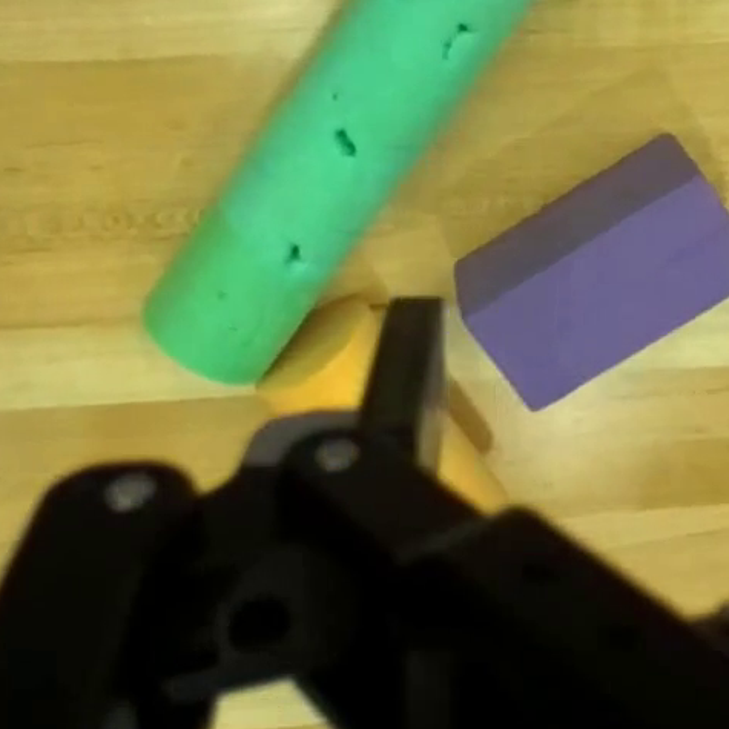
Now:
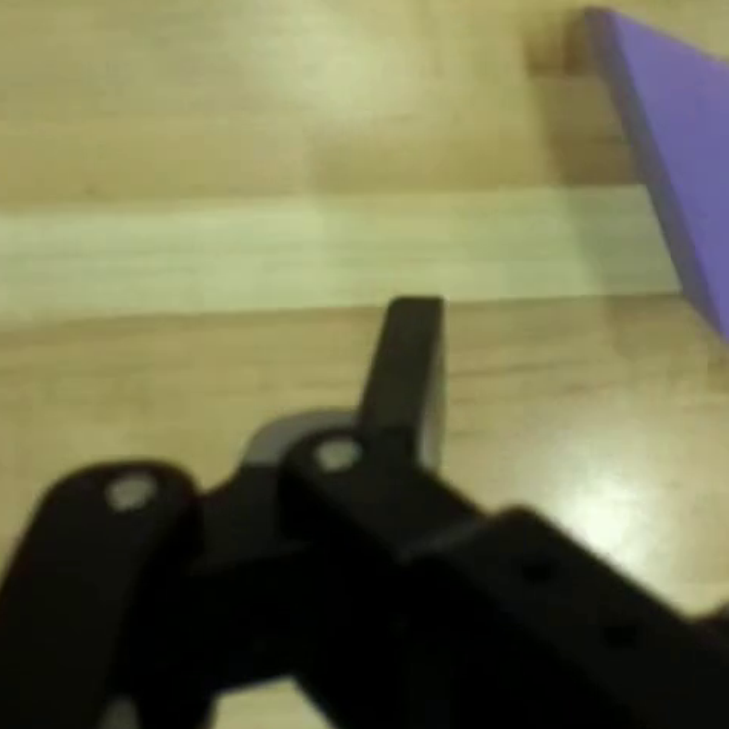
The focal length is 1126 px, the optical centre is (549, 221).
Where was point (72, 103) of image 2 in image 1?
out of view
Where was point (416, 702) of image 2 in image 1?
on the gripper
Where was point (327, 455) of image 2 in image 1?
on the gripper
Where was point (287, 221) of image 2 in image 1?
hidden
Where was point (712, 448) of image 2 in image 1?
out of view
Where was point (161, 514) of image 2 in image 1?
on the gripper
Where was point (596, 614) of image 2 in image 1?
on the gripper
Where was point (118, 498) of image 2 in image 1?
on the gripper
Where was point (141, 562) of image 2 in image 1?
on the gripper
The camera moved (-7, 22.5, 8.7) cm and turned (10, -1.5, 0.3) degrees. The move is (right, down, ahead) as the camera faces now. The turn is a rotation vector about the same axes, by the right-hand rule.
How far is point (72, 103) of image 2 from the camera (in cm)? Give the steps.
Match in image 1: out of view, so can't triangulate
Depth by eye ≈ 24.9 cm
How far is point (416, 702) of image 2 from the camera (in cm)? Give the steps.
Match in image 1: it moves with the camera, so can't triangulate
Depth by eye ≈ 9.6 cm
